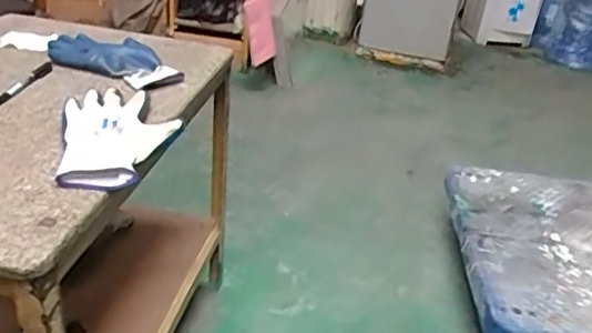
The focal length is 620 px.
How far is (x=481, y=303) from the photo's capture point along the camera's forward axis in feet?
3.647

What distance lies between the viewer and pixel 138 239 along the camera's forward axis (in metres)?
1.137

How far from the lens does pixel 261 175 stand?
67.49 inches

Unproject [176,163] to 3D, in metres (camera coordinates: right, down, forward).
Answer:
(-0.330, -0.008, 1.705)

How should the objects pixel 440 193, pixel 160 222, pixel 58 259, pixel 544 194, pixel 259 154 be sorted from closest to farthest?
pixel 58 259, pixel 160 222, pixel 544 194, pixel 440 193, pixel 259 154

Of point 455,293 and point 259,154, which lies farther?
point 259,154

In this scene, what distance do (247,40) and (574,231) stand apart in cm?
121.4

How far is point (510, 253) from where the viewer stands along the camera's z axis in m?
1.243

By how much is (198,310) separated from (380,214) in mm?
593

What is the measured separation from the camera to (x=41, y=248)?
1.781 ft

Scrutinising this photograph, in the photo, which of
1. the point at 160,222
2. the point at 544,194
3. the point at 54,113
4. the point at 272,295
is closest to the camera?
the point at 54,113

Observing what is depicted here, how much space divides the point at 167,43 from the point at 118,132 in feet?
1.134

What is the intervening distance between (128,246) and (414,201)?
824mm

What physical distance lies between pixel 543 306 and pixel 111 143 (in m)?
0.812

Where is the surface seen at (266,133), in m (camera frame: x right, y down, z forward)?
(-0.093, -0.103, 1.942)

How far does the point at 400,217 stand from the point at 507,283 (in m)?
0.476

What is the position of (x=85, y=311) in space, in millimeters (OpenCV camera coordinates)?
(-333, 229, 977)

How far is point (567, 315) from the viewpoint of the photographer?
1.098 meters

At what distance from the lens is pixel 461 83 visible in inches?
101.60

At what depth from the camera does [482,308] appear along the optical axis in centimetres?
109.7

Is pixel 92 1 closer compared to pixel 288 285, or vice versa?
pixel 288 285

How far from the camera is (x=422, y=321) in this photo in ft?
4.084

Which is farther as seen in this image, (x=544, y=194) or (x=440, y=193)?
(x=440, y=193)
